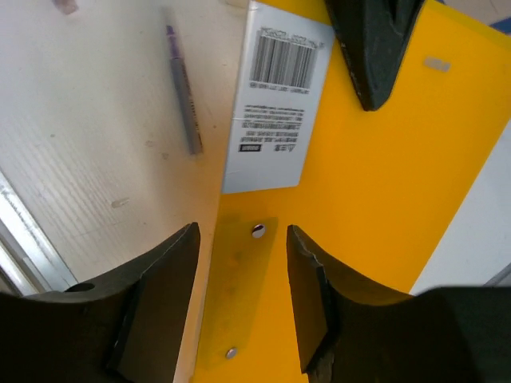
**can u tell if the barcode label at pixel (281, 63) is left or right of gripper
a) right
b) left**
a

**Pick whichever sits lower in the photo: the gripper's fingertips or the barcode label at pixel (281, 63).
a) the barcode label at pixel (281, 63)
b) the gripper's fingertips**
b

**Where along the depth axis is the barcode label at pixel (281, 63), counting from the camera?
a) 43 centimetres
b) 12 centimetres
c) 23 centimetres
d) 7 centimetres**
b

